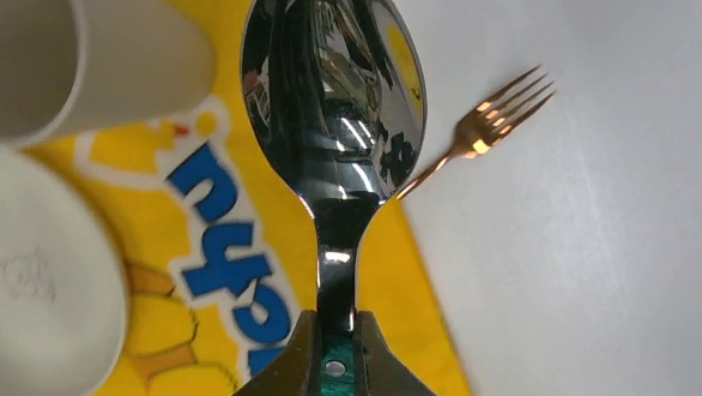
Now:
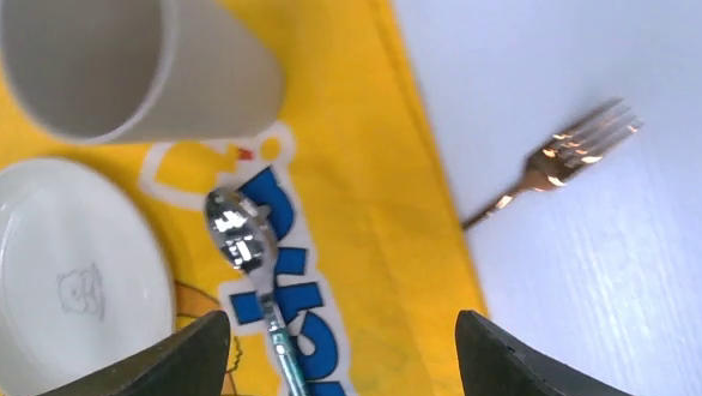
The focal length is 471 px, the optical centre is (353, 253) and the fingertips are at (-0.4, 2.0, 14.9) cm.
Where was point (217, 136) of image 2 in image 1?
[147, 117]
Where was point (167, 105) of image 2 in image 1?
[89, 99]
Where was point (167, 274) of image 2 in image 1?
[114, 255]
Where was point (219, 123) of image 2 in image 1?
[147, 105]
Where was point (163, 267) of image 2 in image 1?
[110, 248]
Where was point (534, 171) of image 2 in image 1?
[462, 138]
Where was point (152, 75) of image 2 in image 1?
[74, 73]
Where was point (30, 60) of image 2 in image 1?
out of view
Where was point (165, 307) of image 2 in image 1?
[117, 287]
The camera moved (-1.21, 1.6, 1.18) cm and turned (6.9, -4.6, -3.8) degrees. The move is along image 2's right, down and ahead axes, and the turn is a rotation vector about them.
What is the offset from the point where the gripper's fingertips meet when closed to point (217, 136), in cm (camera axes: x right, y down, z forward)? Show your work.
In image 1: (147, 117)
Lens distortion: small
Corrected for the turn = (147, 117) rotated by (-6.9, 4.6, 3.8) degrees = (203, 168)
Shift in y = 168 − 136 = 32 px
Pixels from centre = 168 − 253 = -85 px
Depth = (focal length × move down − pixels from centre × move ahead) / shift = (471 × 1.6 − (-85) × 1.18) / 32 = (753.6 − (-100.3)) / 32 = 853.9 / 32 = 26.7 cm
Right of the camera = (x − centre x) × depth / focal length = (217 − 353) × 26.7 / 471 = -7.7 cm
Down from the camera = (y − centre y) × depth / focal length = (136 − 253) × 26.7 / 471 = -6.6 cm
Offset = (right, down, depth) − fingertips = (-7.7, -6.6, 26.7) − (-0.4, 2.0, 14.9) = (-7.3, -8.6, 11.8) cm
Between the fingers? no
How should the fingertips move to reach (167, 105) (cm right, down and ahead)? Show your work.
In image 1: (89, 99)
Lens distortion: small
Corrected for the turn = (89, 99) rotated by (-6.9, 4.6, 3.8) degrees = (152, 150)
Shift in y = 150 − 105 = 45 px
Pixels from centre = 150 − 253 = -103 px
Depth = (focal length × move down − pixels from centre × move ahead) / shift = (471 × 1.6 − (-103) × 1.18) / 45 = (753.6 − (-121.54)) / 45 = 875.14 / 45 = 19.4 cm
Right of the camera = (x − centre x) × depth / focal length = (167 − 353) × 19.4 / 471 = -7.7 cm
Down from the camera = (y − centre y) × depth / focal length = (105 − 253) × 19.4 / 471 = -6.1 cm
Offset = (right, down, depth) − fingertips = (-7.7, -6.1, 19.4) − (-0.4, 2.0, 14.9) = (-7.3, -8.1, 4.5) cm
Between the fingers? no
